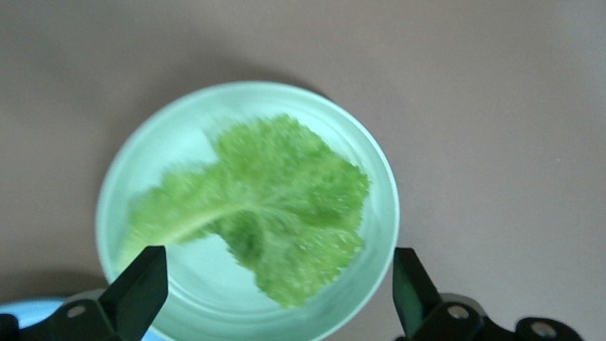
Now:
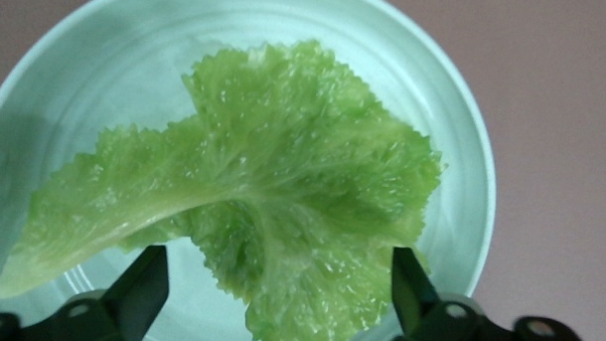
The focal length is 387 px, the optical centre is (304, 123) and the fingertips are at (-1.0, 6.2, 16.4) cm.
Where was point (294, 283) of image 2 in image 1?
[281, 256]
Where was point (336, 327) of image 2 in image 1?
[309, 283]
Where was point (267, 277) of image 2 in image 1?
[265, 253]
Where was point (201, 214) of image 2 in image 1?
[225, 219]
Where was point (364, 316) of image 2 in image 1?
[326, 276]
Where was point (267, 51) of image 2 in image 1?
[259, 122]
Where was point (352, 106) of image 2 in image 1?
[311, 151]
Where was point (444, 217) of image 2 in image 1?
[374, 213]
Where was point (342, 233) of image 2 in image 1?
[309, 226]
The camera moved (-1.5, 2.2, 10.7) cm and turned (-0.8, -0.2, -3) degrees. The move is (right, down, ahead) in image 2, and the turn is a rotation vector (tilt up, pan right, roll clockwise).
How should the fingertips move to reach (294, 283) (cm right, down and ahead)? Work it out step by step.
In image 1: (281, 256)
Lens distortion: small
With the camera's turn undone = (281, 256) rotated by (0.8, 0.2, 3) degrees = (276, 249)
Disparity in y = 249 − 283 = -34 px
Pixels from centre = 249 − 123 = 126 px
Depth = (focal length × move down − pixels from centre × move ahead) / disparity = (387 × 2.2 − 126 × 10.7) / (-34) = (851.4 − 1348.2) / (-34) = -496.8 / (-34) = 14.6 cm
Right of the camera = (x − centre x) × depth / focal length = (294 − 304) × 14.6 / 387 = -0.4 cm
Down from the camera = (y − centre y) × depth / focal length = (283 − 123) × 14.6 / 387 = 6.0 cm
Offset = (right, down, depth) − fingertips = (-0.4, 6.0, 14.6) − (-1.0, 6.2, 16.4) = (0.6, -0.2, -1.8) cm
Is that point where the fingertips would close? yes
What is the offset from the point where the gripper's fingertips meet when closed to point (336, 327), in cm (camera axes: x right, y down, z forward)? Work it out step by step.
In image 1: (309, 283)
Lens distortion: small
With the camera's turn undone = (309, 283) rotated by (0.8, 0.2, 3) degrees = (302, 277)
Disparity in y = 277 − 327 = -50 px
Pixels from centre = 277 − 123 = 154 px
Depth = (focal length × move down − pixels from centre × move ahead) / disparity = (387 × 2.2 − 154 × 10.7) / (-50) = (851.4 − 1647.8) / (-50) = -796.4 / (-50) = 15.9 cm
Right of the camera = (x − centre x) × depth / focal length = (336 − 304) × 15.9 / 387 = 1.3 cm
Down from the camera = (y − centre y) × depth / focal length = (327 − 123) × 15.9 / 387 = 8.4 cm
Offset = (right, down, depth) − fingertips = (1.3, 8.4, 15.9) − (-1.0, 6.2, 16.4) = (2.3, 2.2, -0.5) cm
Is that point where the fingertips would close? no
